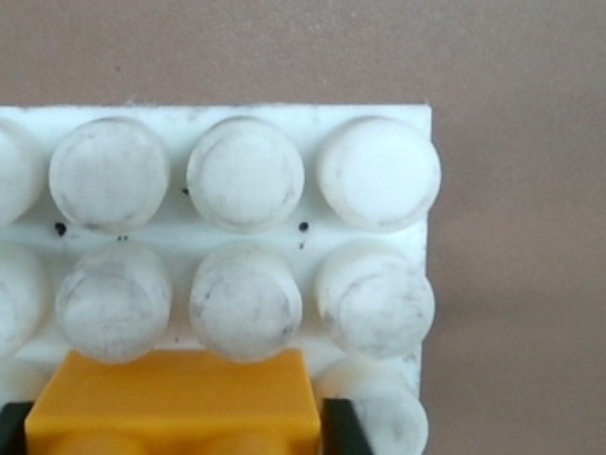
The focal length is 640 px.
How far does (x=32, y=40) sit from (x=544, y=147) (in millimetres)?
136

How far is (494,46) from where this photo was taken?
0.548 feet

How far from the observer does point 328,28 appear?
16.1cm

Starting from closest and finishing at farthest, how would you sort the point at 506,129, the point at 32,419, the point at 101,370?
1. the point at 32,419
2. the point at 101,370
3. the point at 506,129

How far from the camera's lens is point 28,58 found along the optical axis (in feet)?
0.50

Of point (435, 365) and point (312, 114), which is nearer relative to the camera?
point (312, 114)

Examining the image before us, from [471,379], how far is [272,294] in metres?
0.07

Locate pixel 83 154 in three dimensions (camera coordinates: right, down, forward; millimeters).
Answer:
(-49, -16, 138)

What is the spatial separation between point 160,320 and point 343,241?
0.05 m

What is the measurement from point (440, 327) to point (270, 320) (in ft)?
0.18

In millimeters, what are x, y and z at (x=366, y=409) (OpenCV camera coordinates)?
(15, 45, 164)

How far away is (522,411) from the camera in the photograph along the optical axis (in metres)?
0.19

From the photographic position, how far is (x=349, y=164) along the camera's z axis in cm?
14.8

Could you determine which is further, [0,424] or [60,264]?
[60,264]

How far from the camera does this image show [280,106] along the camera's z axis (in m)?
0.16

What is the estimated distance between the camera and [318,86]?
0.16 metres

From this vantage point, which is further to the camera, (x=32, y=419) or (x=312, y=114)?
(x=312, y=114)

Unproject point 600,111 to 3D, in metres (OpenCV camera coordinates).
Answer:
(0.077, -0.031, 0.175)

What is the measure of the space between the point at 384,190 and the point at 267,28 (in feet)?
0.17

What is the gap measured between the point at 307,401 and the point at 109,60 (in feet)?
0.31

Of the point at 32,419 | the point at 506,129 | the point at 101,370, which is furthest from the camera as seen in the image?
the point at 506,129

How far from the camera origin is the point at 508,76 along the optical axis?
0.17 meters

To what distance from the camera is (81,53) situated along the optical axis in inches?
6.06
